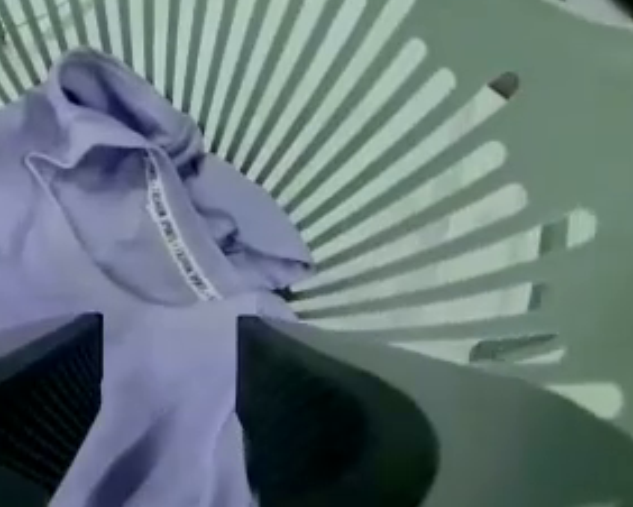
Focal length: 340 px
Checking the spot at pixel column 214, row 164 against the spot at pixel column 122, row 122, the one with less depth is the spot at pixel column 122, row 122.
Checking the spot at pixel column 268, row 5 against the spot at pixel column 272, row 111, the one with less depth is the spot at pixel column 268, row 5.
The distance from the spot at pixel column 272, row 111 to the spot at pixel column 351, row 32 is 5.6 cm.
